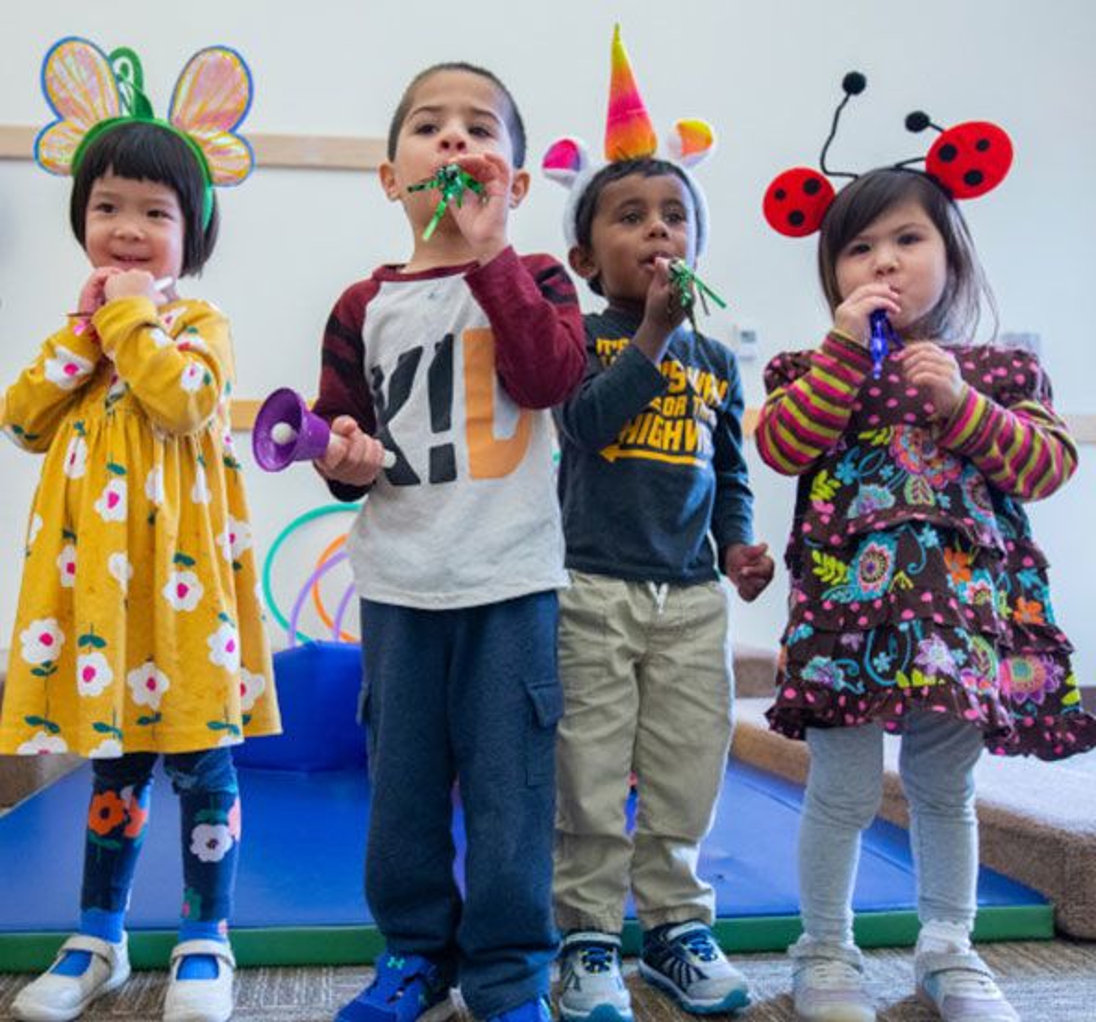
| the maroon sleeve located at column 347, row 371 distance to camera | 1.73 m |
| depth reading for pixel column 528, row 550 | 1.63 m |
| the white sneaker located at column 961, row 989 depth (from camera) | 1.65 m |
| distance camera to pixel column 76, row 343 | 1.73 m |
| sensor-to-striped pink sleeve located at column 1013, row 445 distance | 1.69 m |
